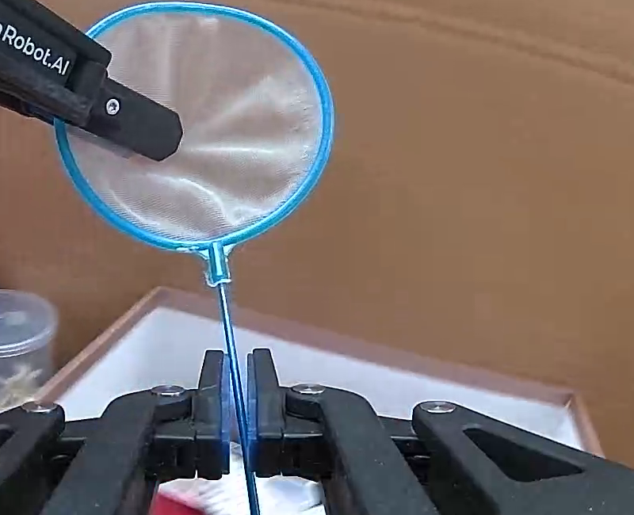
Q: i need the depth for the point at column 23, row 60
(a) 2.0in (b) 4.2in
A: b
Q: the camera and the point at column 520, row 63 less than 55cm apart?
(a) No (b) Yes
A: b
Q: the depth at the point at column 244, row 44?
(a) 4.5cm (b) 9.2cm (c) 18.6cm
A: c
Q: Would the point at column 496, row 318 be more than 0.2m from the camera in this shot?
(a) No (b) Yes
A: b
